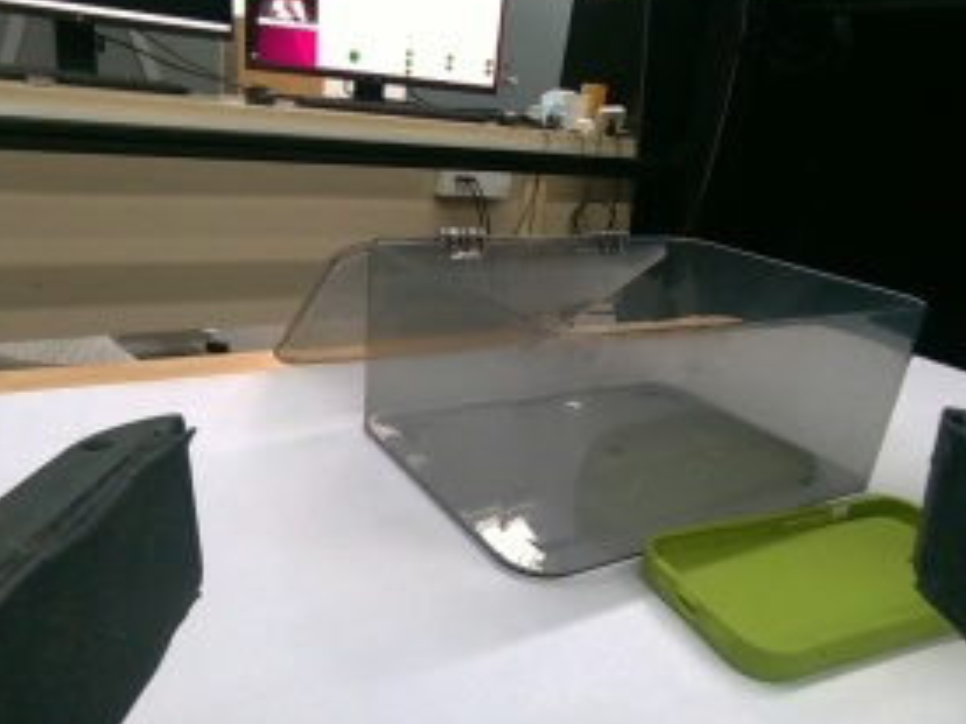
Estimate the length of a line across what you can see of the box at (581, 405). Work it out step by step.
Actual span ~ 25.7 cm
Endpoints: (365, 405), (894, 405)
Apparent span = 894 - 365 = 529 px
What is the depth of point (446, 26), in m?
1.788
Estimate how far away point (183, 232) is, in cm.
138.8
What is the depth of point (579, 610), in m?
0.273
